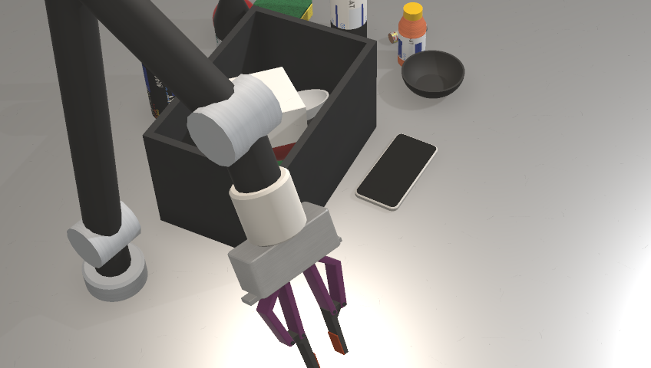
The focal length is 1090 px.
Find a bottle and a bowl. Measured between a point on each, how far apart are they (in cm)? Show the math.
Bottle: pixel (411, 32), depth ≈ 169.4 cm
Bowl: pixel (432, 73), depth ≈ 173.3 cm
Difference across the image ≈ 7.1 cm
Depth difference = 173.3 - 169.4 = 3.9 cm
Straight-line distance = √(difference across the image² + depth difference²) = √(7.1² + 3.9²) = 8.1 cm
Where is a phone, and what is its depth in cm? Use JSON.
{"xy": [396, 172], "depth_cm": 158.4}
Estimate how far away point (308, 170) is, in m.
1.448
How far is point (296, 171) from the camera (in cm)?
140.6
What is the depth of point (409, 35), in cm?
169.9
